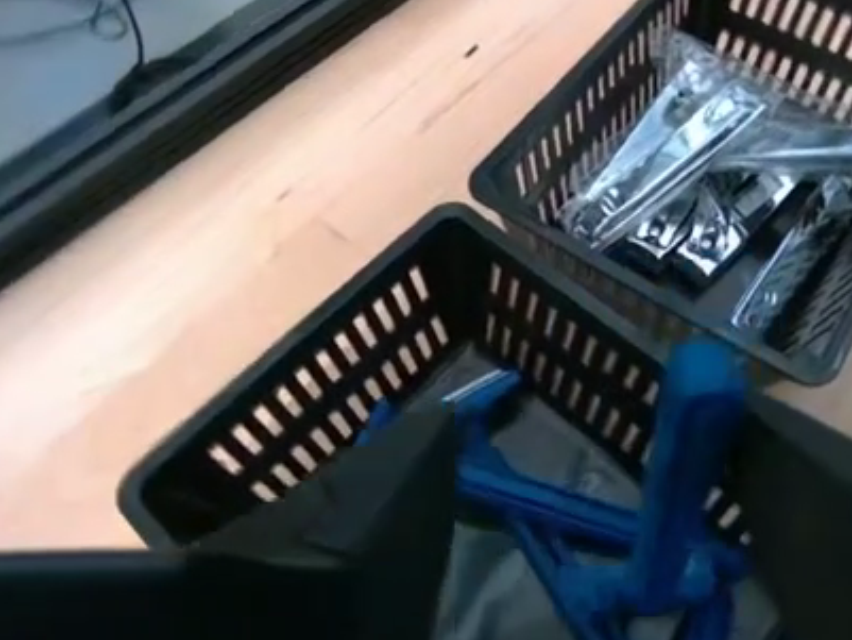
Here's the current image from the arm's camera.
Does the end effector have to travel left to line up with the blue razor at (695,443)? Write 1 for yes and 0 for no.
0
